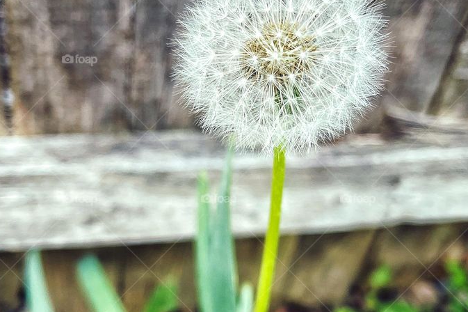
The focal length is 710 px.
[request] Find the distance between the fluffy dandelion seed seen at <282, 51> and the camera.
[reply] 147 mm
